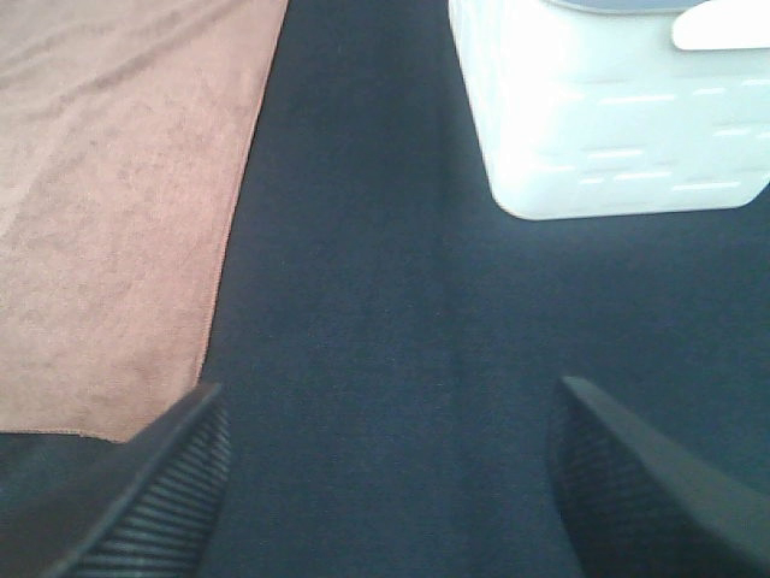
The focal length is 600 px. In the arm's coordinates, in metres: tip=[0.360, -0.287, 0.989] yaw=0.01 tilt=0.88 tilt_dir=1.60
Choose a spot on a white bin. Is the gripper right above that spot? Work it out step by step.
White bin: pixel (606, 108)
Going straight down, the gripper lands at: (383, 547)
Offset right in the picture ≈ 0.135 m
Offset up in the picture ≈ 0.232 m
Picture right, in the arm's axes = (cos(yaw), sin(yaw)) = (cos(0.01), sin(0.01)) = (1.000, 0.010)
Picture up, in the arm's axes = (-sin(yaw), cos(yaw)) = (-0.010, 1.000)
Move = offset right × picture right + offset up × picture up = 0.135 × (1.000, 0.010) + 0.232 × (-0.010, 1.000) = (0.133, 0.233) m
Goal = tip + move = (0.360, -0.287) + (0.133, 0.233) = (0.493, -0.054) m
Length of the move = √(0.133² + 0.233²) = 0.268 m
Lined up (within 0.02 m)? 0.268 ≥ 0.02, so no
